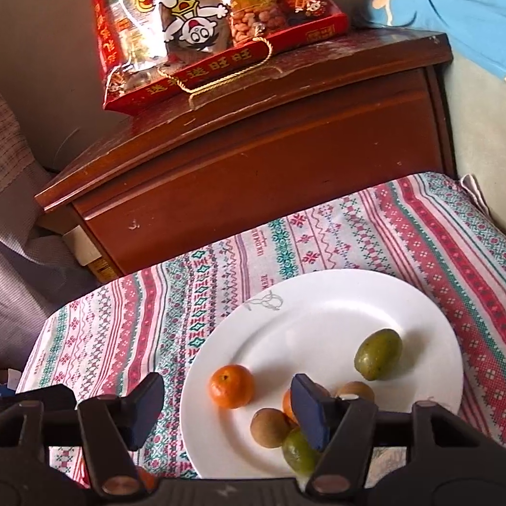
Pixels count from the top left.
- narrower than 22 millimeters, the tangerine at (232, 385)?
(A) Yes
(B) No
- (B) No
- Can you estimate how far the green fruit at (378, 354) is from the tangerine at (232, 385)?
(A) 39 millimeters
(B) 24 millimeters
(C) 62 millimeters
(D) 101 millimeters
- (D) 101 millimeters
- Which is the far one, the green fruit at (378, 354) or the white plate at (327, 320)?
(A) the green fruit
(B) the white plate
- (B) the white plate
